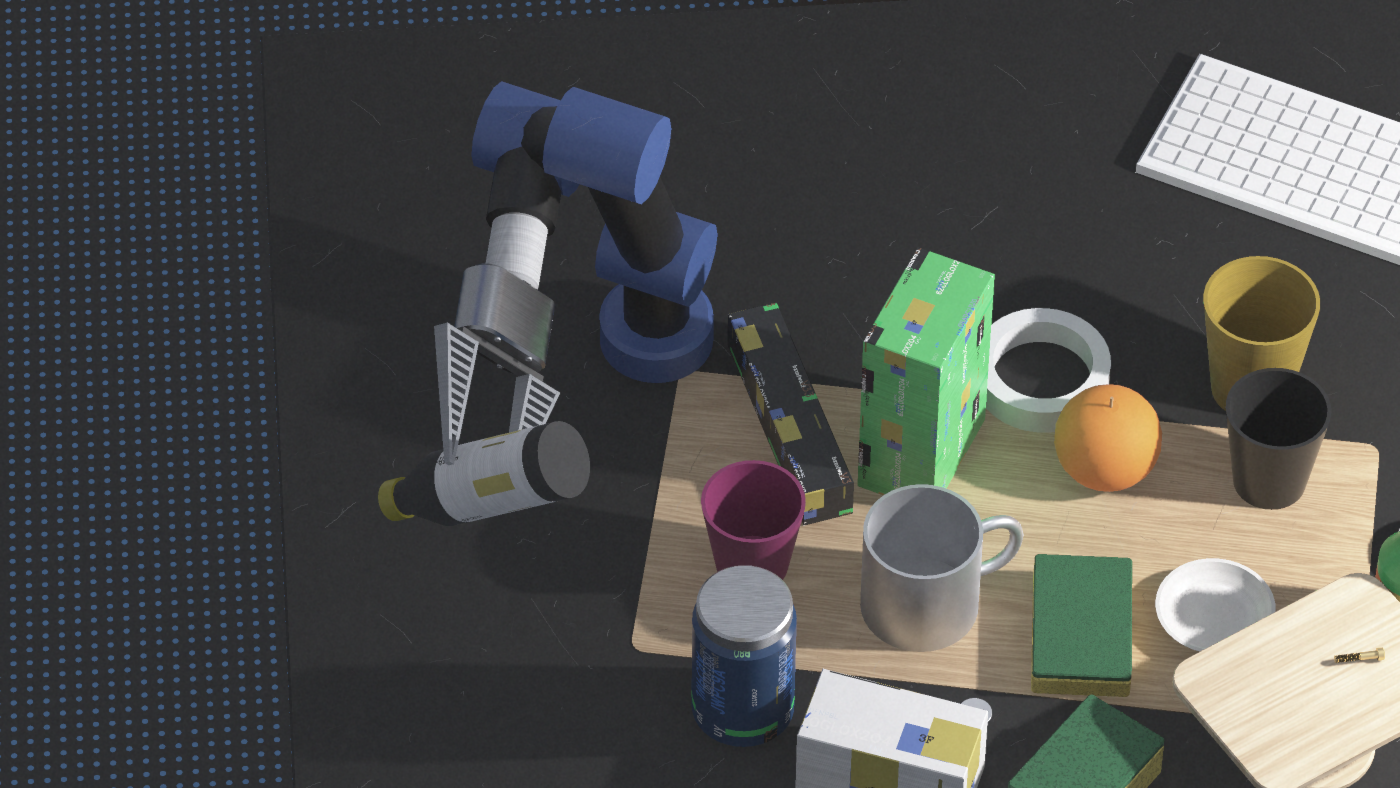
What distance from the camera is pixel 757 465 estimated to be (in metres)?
4.427

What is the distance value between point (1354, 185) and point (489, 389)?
69.9cm

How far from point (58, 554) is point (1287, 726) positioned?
5.165 feet

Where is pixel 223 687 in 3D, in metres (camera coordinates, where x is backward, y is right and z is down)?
(-5.388, -0.428, 0.264)

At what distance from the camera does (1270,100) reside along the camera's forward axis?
4.739 meters

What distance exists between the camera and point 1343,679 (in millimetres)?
4301

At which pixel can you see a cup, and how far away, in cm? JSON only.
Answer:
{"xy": [753, 515], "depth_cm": 446.0}

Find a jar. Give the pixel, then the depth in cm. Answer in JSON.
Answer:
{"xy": [743, 656], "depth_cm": 426.9}

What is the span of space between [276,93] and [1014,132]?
586 millimetres

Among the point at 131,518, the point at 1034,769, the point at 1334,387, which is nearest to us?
the point at 1034,769

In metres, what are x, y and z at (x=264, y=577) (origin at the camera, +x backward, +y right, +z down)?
(-5.467, -0.397, 0.167)

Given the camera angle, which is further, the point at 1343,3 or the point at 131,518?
the point at 131,518

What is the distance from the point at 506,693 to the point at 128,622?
1112mm

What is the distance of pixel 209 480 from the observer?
18.169 feet

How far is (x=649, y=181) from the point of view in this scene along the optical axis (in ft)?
14.108

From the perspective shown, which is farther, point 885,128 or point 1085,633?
point 885,128

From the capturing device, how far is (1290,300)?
14.871 ft

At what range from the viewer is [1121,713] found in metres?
4.328

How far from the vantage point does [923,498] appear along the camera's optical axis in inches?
173.48
